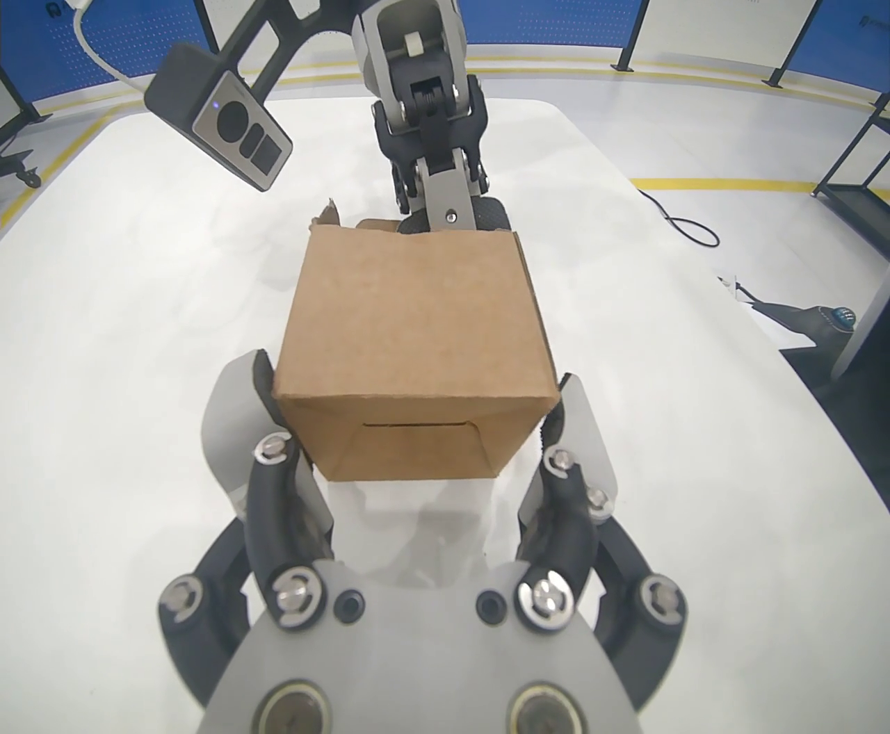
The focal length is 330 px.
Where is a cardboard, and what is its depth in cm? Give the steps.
Position in the image: (415, 365)
Opposite edges: (285, 333), (556, 379)
Span in pixels = sqrt((556 - 285)**2 + (379 - 333)**2) = 275 px
Actual span ~ 8.3 cm
Distance from the camera = focal length * actual span / span in pixels = 330 * 8.3 / 275 = 10.0 cm
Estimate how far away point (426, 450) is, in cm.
12.3
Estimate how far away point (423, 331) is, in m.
0.103
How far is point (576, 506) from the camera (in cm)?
7.7
